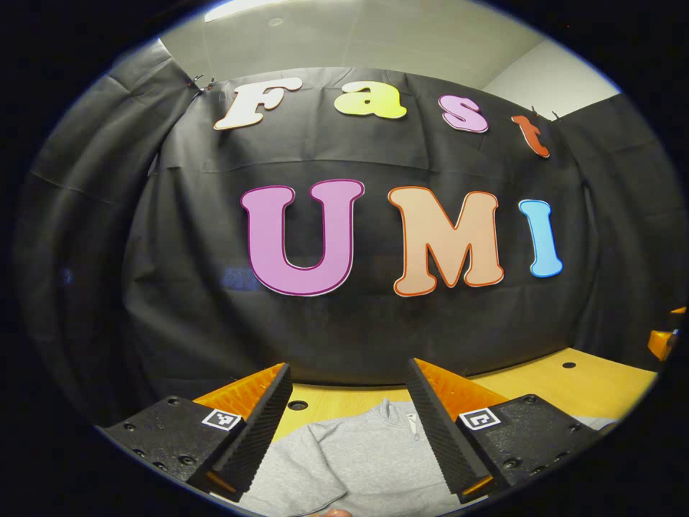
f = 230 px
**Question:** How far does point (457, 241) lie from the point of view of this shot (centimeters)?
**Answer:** 53.5 cm

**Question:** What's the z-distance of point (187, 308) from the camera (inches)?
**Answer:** 20.6 in

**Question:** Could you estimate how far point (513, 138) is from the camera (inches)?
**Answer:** 21.7 in

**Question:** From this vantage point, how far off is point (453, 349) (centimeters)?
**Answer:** 52.3 cm

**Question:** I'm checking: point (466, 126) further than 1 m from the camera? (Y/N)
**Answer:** N

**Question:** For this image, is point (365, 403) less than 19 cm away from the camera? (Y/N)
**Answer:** N

